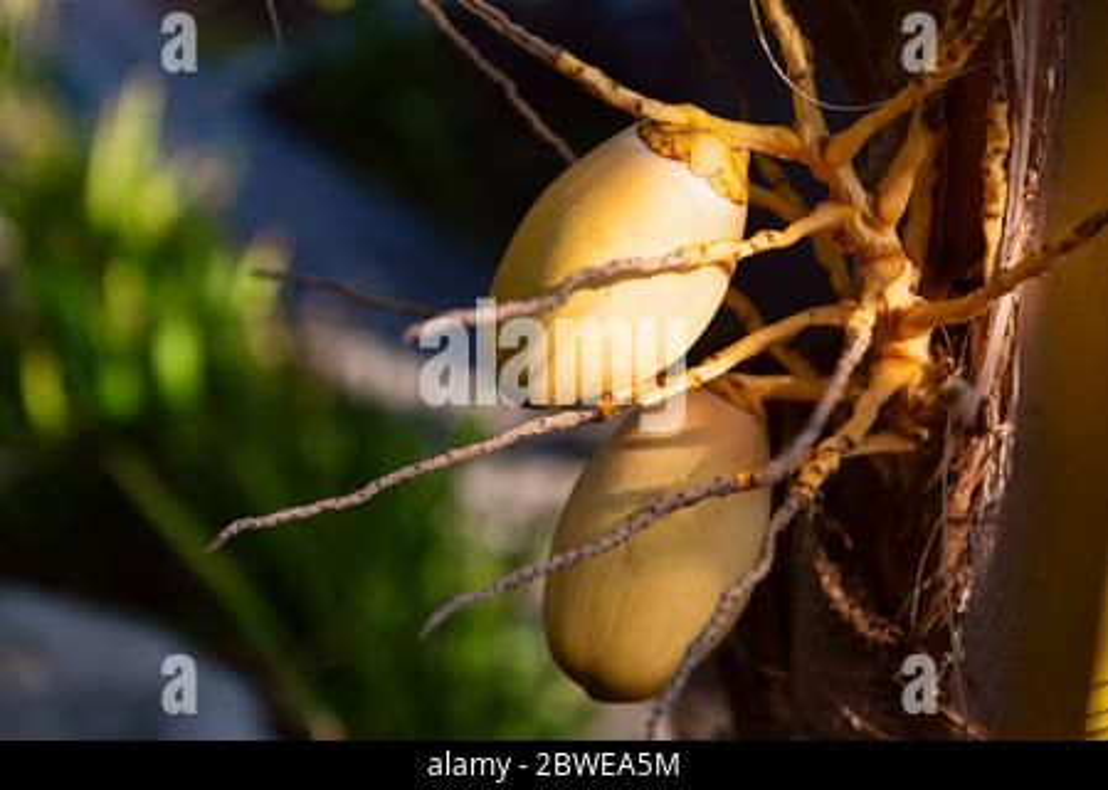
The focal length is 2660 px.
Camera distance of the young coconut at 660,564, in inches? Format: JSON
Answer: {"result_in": 65.9}
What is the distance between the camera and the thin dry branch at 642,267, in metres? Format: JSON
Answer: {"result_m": 1.573}
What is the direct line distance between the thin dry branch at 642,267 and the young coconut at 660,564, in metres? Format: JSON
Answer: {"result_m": 0.208}
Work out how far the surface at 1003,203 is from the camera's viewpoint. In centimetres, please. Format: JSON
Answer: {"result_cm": 162.1}
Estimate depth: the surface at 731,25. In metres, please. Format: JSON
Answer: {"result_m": 1.908}
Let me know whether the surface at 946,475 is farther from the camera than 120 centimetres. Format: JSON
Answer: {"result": true}
